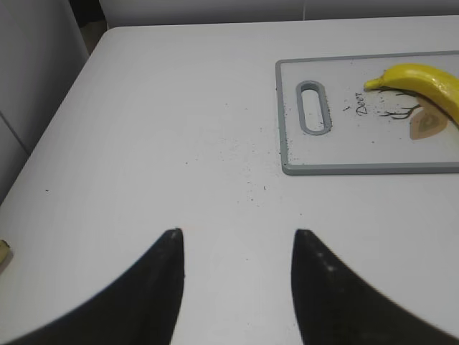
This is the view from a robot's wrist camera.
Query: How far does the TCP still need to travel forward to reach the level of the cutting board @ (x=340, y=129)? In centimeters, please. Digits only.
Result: 33.7
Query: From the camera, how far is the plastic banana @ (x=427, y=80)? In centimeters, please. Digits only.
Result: 45.5
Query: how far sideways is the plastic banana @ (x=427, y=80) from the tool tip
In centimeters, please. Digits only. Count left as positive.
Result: -24.7
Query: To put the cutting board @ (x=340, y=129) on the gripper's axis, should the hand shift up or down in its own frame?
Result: down
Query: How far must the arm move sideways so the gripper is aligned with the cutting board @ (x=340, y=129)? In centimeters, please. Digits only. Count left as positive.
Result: -13.5
